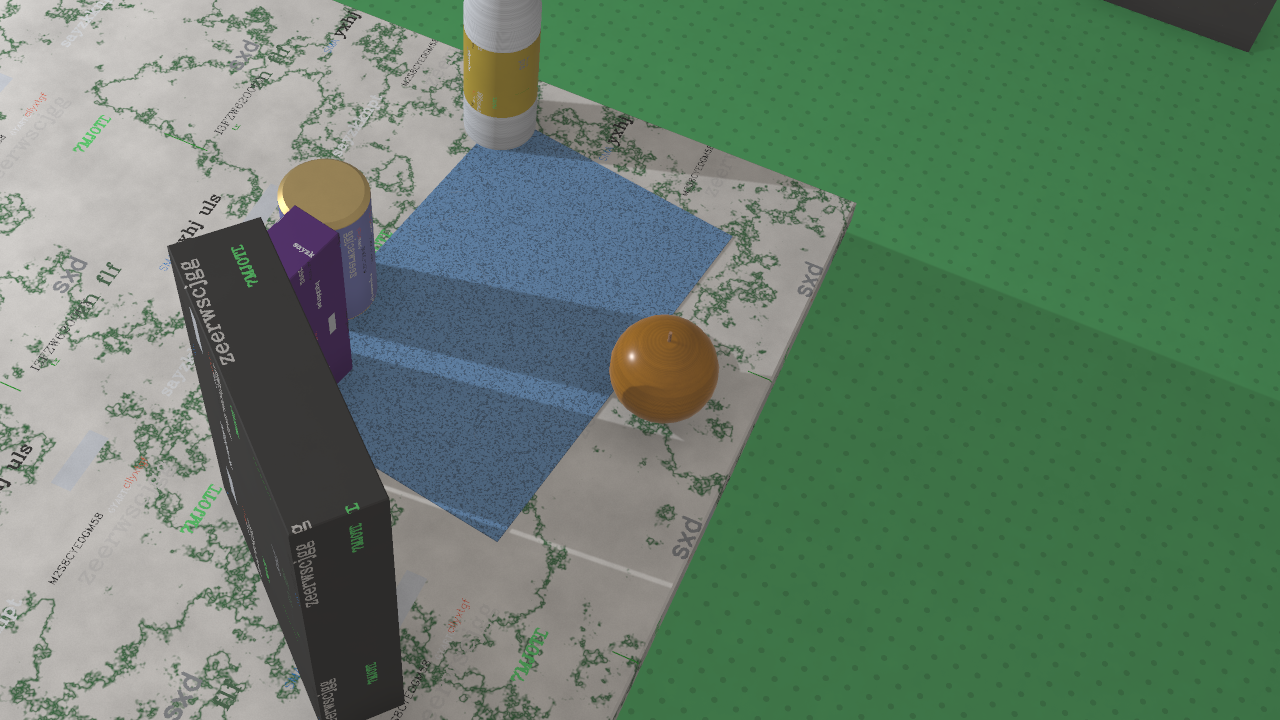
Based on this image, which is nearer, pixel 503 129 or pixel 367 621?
pixel 367 621

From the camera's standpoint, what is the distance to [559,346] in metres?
1.329

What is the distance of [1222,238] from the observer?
2.618m

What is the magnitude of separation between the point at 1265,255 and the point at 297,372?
200.2 centimetres

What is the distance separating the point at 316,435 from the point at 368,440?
330mm

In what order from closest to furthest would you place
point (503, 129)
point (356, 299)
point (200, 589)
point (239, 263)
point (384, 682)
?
point (239, 263), point (384, 682), point (200, 589), point (356, 299), point (503, 129)

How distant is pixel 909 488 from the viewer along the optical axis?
2332 mm

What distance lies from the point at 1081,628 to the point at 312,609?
58.10 inches

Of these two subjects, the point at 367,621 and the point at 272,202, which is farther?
the point at 272,202

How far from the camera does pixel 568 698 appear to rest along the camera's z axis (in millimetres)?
1174

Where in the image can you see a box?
(294, 470)

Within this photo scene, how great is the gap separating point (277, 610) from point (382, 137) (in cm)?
44.4

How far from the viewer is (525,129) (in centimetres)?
142.3

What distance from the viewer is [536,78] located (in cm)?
138.8

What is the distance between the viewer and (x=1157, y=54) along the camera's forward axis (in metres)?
2.821

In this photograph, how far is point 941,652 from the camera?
220.3 cm

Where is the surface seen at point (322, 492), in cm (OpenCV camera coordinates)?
(-16.9, 7.0, 92.2)

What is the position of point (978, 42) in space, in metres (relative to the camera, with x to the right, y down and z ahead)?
(0.546, -0.512, 2.801)
